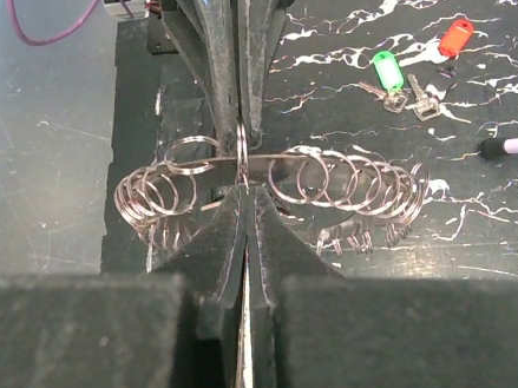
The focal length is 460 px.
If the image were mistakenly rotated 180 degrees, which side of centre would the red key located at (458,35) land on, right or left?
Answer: left
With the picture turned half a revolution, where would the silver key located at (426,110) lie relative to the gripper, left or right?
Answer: left
